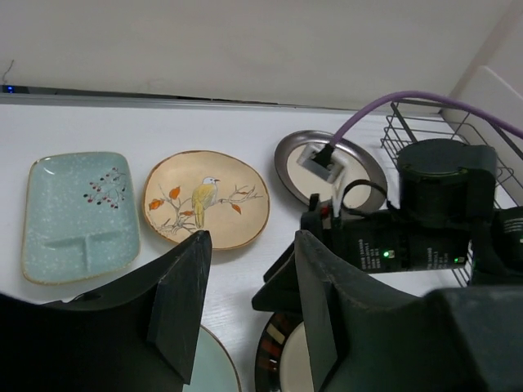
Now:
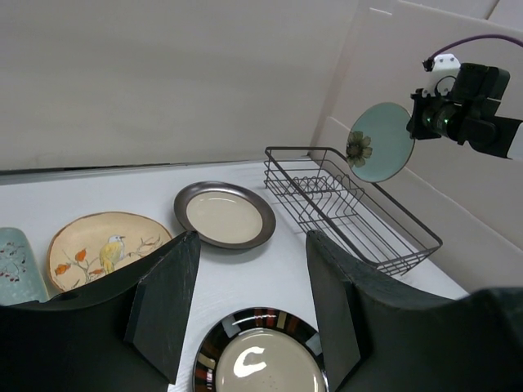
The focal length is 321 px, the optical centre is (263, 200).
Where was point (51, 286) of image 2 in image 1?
[144, 220]
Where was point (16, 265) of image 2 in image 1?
[117, 191]
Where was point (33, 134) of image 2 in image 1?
[147, 57]
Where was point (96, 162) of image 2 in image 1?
[203, 94]
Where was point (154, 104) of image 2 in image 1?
[271, 33]
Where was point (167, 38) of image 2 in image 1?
out of view
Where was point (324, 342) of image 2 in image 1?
on the gripper
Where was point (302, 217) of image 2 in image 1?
hidden
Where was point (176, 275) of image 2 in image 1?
on the gripper
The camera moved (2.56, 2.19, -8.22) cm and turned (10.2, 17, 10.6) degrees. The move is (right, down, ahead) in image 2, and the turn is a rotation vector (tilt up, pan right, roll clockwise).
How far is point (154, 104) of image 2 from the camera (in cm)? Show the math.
Match in image 1: (271, 33)
Lens distortion: small
Without the rotation = (271, 33) rotated by (-10.2, -17, -10.6) degrees = (151, 104)
Disparity in x = 151 - 154 = -3 px, too small to triangulate
Depth ≈ 72.5 cm
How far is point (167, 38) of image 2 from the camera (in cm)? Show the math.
Match in image 1: out of view, so can't triangulate
Depth ≈ 65.7 cm
